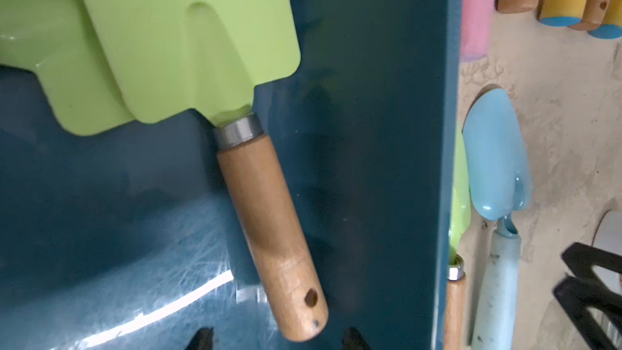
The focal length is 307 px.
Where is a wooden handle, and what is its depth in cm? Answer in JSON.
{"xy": [270, 235], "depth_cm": 12.3}
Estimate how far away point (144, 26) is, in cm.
9.5
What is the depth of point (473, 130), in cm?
21.3
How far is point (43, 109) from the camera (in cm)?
9.6
